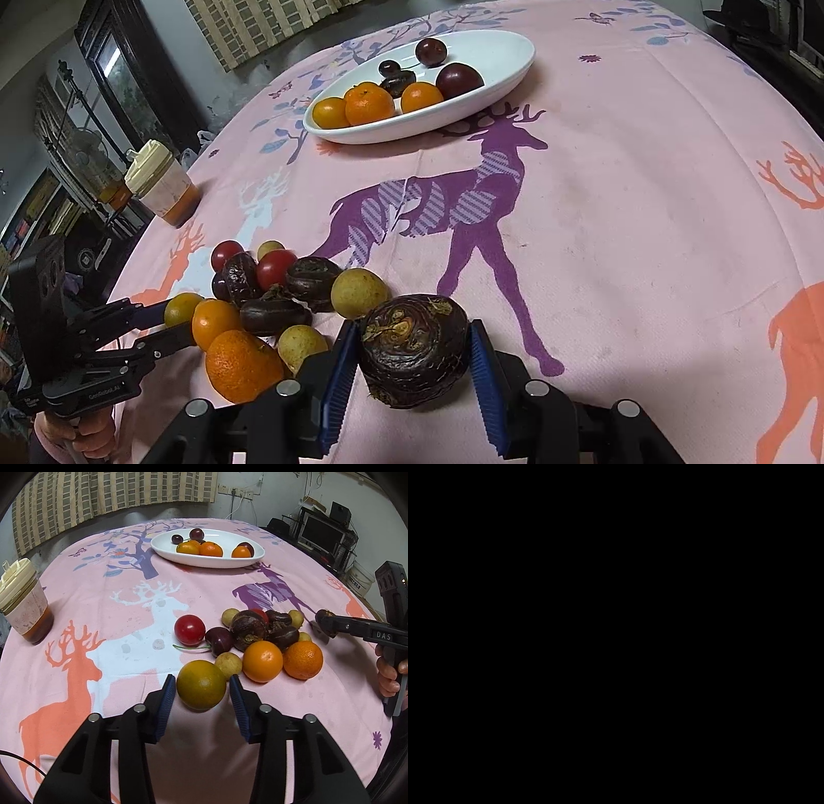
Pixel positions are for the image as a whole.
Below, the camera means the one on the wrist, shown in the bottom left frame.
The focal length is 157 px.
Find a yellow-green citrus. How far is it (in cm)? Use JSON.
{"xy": [201, 688], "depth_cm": 10.2}
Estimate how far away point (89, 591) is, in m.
0.204
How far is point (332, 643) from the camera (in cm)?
17.9
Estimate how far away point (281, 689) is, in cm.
13.5
